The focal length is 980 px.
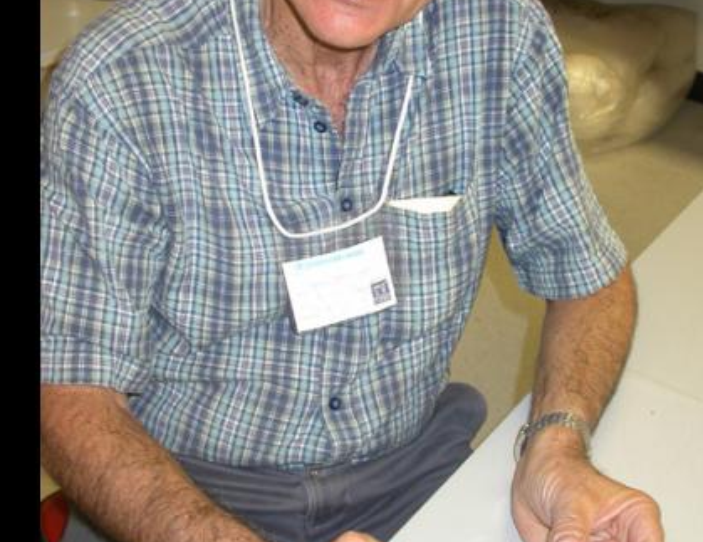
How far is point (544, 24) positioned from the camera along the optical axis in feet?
4.07

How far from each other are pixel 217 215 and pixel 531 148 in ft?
1.36

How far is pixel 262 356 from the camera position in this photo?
1159 millimetres

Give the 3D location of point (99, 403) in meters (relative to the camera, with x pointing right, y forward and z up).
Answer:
(-0.27, 1.07, -0.14)

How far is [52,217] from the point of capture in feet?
3.43

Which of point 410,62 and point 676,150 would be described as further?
point 676,150

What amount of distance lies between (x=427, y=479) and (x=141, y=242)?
0.51 metres

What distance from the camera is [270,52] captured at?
112 cm

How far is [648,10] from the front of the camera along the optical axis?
144 inches

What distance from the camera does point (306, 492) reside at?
1.23m

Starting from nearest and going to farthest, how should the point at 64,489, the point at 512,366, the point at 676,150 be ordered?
1. the point at 64,489
2. the point at 512,366
3. the point at 676,150

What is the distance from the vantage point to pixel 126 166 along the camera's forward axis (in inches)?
41.1

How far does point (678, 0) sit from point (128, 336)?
325 cm

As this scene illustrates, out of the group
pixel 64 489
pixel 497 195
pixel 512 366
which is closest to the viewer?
pixel 64 489

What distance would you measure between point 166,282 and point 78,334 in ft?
0.37

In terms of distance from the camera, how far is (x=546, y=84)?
4.09ft

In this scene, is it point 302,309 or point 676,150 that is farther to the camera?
point 676,150

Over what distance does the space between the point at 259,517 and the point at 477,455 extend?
31 centimetres

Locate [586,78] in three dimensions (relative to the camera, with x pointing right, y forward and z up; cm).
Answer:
(81, 335, 67)

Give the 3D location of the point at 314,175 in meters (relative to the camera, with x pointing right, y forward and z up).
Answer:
(-0.04, 1.13, 0.11)

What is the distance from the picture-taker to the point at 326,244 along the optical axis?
3.73 ft

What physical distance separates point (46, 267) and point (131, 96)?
20 cm
